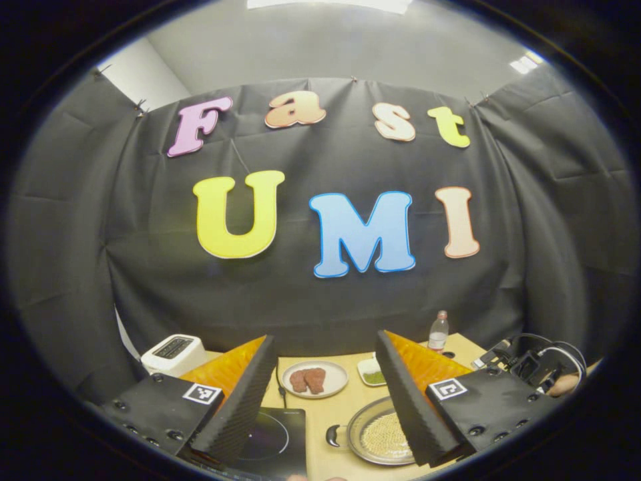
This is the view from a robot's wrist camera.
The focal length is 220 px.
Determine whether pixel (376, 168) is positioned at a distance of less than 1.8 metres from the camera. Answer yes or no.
yes
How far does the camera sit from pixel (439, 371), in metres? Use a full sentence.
Measured from the camera, pixel (439, 371) is 0.079 metres away.
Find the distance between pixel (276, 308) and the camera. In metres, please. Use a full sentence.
The estimated depth of pixel (276, 308) from the camera is 0.733 metres.
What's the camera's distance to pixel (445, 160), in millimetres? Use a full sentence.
Pixel (445, 160) sits 788 millimetres from the camera.
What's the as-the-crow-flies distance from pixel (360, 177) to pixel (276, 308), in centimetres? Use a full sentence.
A string stretched from pixel (360, 177) to pixel (276, 308) would measure 63.5 centimetres.
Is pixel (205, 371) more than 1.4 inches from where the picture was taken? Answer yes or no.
yes
